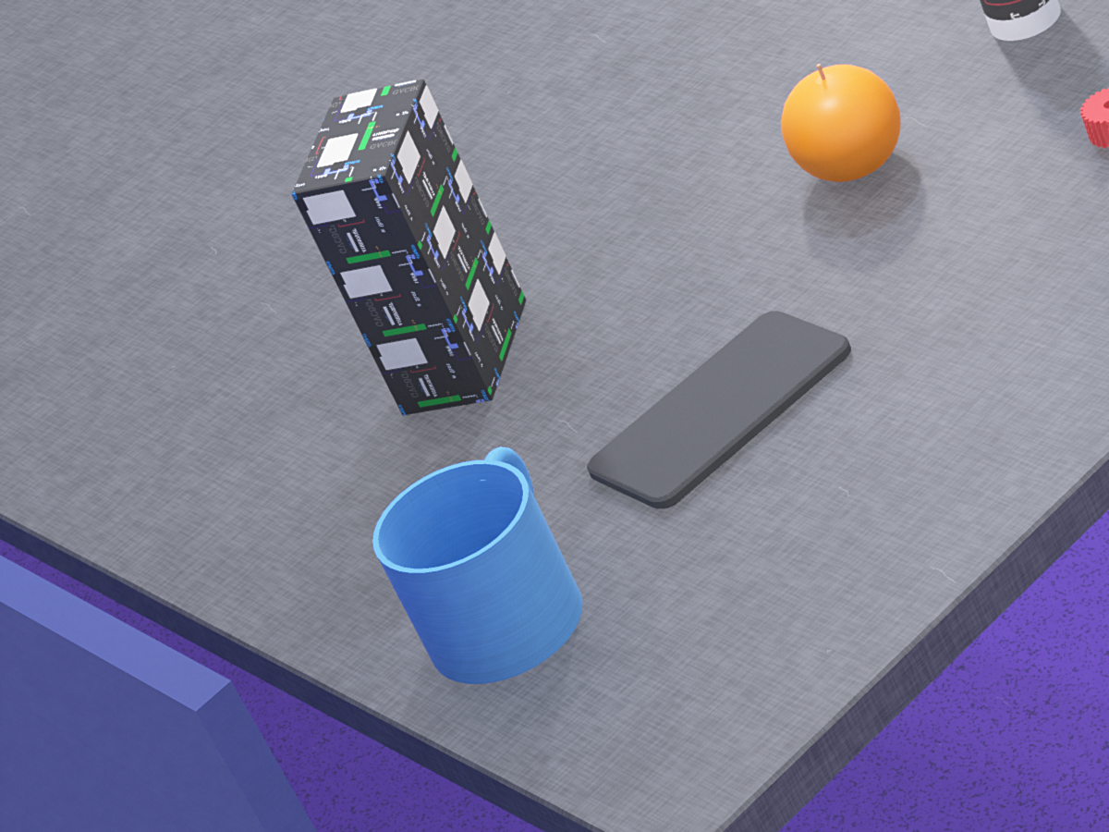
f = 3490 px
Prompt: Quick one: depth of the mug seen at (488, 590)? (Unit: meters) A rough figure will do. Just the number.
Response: 1.8

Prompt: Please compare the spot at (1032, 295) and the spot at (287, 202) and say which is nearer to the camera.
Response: spot at (1032, 295)

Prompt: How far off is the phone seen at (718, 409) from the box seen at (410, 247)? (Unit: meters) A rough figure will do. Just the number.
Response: 0.2

